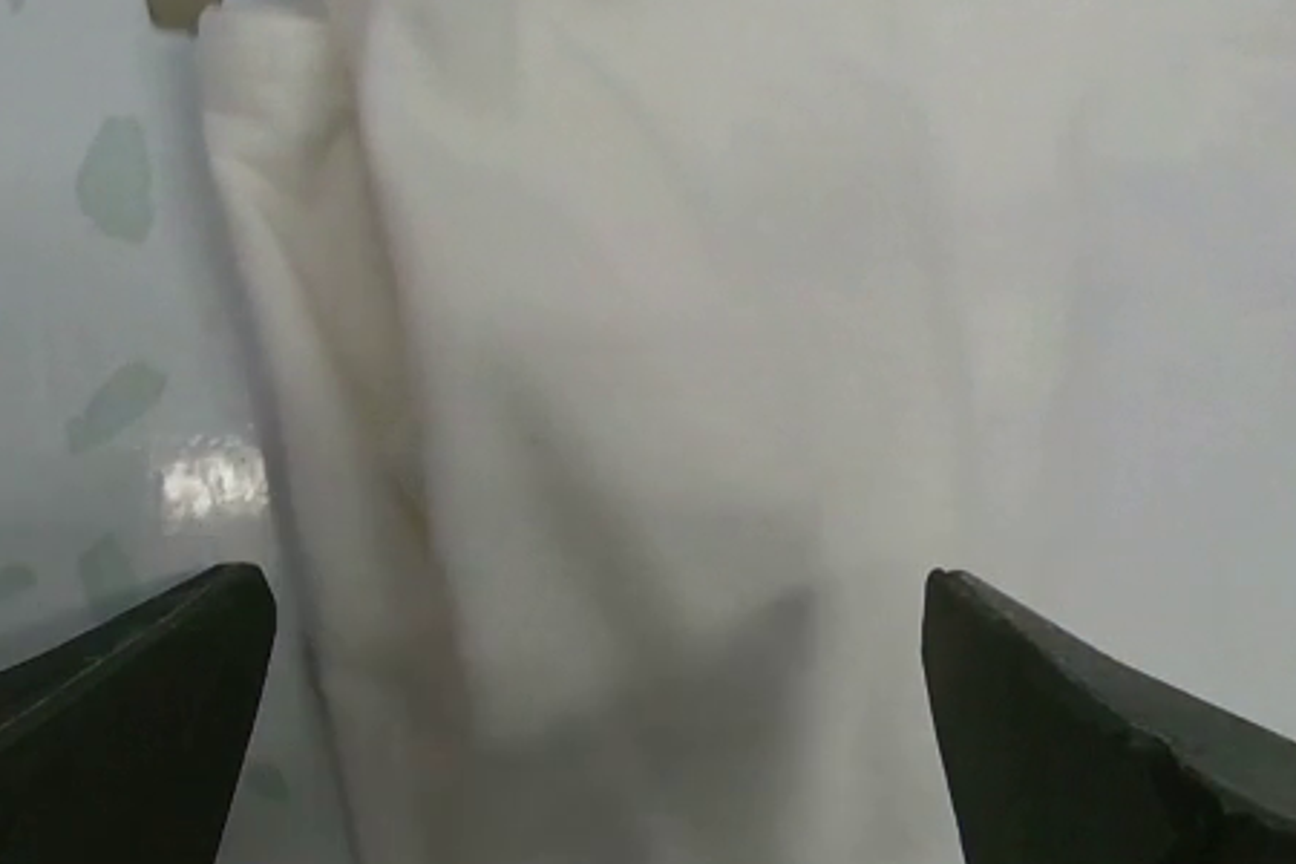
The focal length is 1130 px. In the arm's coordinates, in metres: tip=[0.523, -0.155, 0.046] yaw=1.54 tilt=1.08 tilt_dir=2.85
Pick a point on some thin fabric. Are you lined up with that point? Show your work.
Thin fabric: pixel (804, 177)
Going straight down, the gripper lands at: (557, 596)
Error right in the picture ≈ 0.044 m
Error up in the picture ≈ 0.070 m
Picture right, in the arm's axes = (cos(yaw), sin(yaw)) = (cos(1.54), sin(1.54)) = (0.031, 1.000)
Picture up, in the arm's axes = (-sin(yaw), cos(yaw)) = (-1.000, 0.031)
Move = error right × picture right + error up × picture up = 0.044 × (0.031, 1.000) + 0.070 × (-1.000, 0.031) = (-0.069, 0.046) m
Target = tip + move = (0.523, -0.155) + (-0.069, 0.046) = (0.454, -0.109) m
Distance to move = √((-0.069)² + 0.046²) = 0.083 m
Lined up (within 0.02 m)? 0.083 ≥ 0.02, so no
